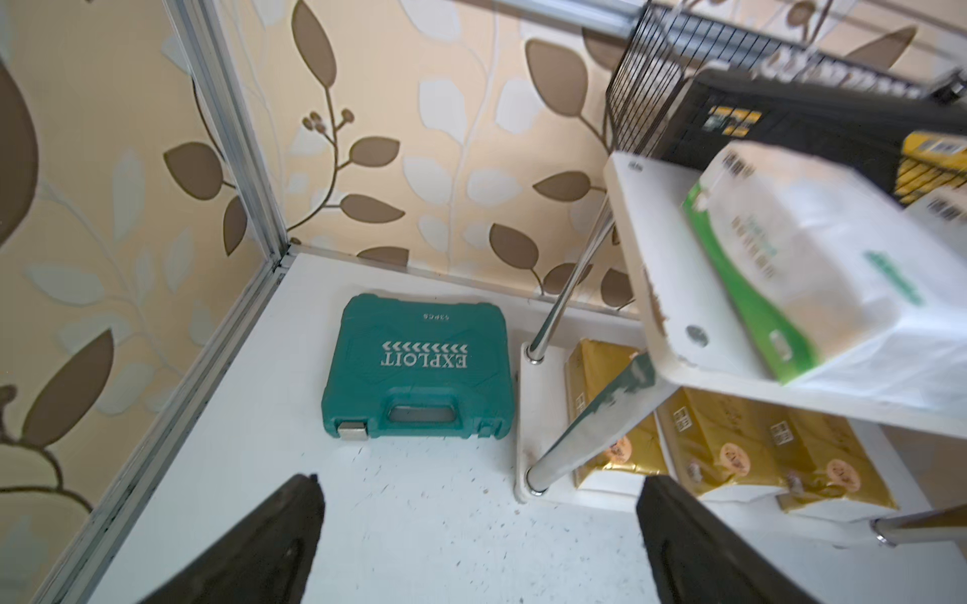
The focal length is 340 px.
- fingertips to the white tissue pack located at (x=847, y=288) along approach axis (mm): 63
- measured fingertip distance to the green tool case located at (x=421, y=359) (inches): 14.9
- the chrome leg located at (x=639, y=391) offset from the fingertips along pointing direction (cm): 10.1
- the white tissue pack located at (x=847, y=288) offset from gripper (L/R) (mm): right 150
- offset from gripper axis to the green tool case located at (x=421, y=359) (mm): left 83, down 188
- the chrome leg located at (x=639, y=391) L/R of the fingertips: right
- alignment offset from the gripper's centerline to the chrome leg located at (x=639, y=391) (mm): right 98, down 53
